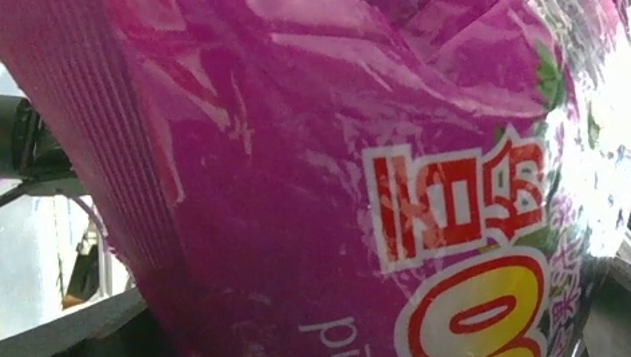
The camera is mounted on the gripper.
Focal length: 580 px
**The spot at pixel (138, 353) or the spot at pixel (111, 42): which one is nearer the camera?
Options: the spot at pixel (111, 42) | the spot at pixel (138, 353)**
the spot at pixel (111, 42)

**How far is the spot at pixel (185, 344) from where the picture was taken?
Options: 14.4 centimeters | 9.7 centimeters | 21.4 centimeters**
9.7 centimeters

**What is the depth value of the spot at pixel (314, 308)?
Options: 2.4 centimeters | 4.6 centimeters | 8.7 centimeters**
8.7 centimeters

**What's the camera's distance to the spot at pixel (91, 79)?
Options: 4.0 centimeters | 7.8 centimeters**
7.8 centimeters

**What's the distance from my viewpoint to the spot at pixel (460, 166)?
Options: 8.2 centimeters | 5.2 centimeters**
8.2 centimeters

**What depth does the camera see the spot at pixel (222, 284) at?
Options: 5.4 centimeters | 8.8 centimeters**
8.8 centimeters

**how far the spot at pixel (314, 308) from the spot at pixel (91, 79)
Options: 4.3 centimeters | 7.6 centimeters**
4.3 centimeters

